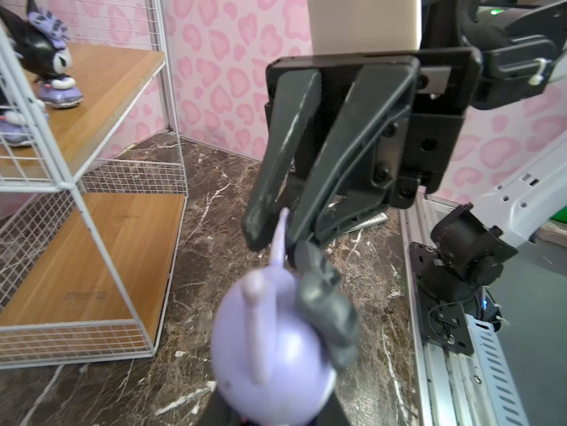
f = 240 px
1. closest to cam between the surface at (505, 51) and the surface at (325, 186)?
the surface at (325, 186)
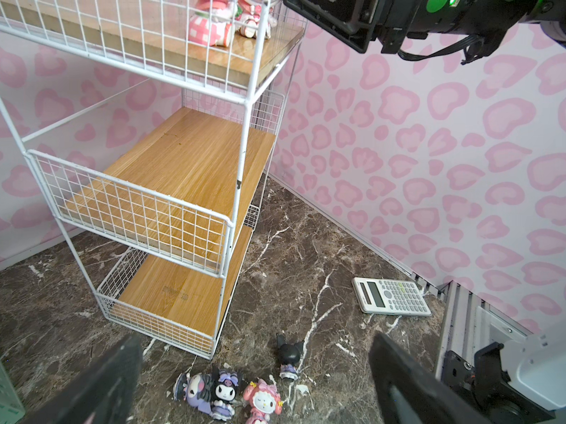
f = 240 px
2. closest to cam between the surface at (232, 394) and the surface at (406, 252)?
the surface at (232, 394)
